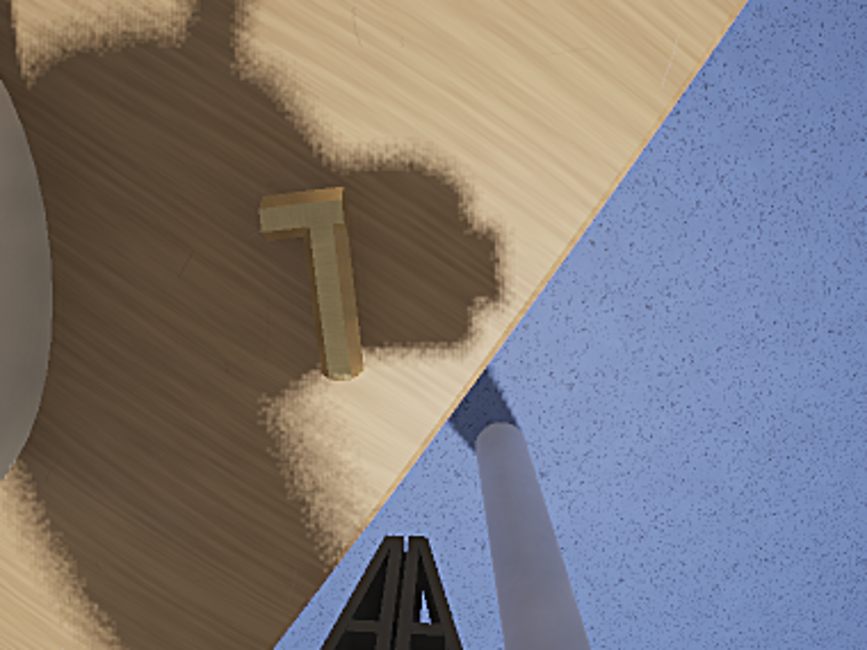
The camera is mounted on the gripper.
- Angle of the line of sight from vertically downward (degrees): 15
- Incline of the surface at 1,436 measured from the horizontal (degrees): 80
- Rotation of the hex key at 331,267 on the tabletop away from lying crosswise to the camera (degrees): 85
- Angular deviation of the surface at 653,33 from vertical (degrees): 90
